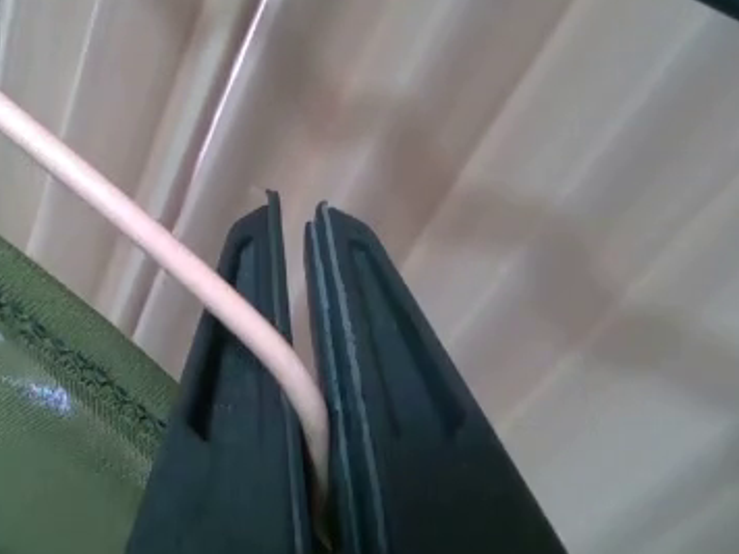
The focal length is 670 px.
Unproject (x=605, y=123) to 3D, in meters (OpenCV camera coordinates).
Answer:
(0.178, -0.119, 0.554)

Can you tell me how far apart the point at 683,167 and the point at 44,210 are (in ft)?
2.562

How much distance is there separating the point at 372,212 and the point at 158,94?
0.896 ft

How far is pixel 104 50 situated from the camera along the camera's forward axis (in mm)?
708

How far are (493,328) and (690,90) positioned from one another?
261 mm

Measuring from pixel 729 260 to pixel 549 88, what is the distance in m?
0.191

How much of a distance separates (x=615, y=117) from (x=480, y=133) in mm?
103

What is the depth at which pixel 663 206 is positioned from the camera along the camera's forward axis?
567mm

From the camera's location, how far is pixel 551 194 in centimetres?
59.5

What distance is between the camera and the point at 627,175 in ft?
1.856

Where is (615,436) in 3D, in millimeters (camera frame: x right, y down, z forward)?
(225, 149, 677)

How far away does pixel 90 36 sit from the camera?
706mm

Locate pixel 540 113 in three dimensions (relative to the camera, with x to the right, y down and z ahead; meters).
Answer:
(0.134, -0.132, 0.567)

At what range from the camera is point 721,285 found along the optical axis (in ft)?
1.901

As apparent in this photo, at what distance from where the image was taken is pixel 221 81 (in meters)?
0.670

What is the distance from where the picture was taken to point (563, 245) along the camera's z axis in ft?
2.007

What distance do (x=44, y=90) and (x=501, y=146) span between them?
0.551 meters

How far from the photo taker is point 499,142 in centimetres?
59.0
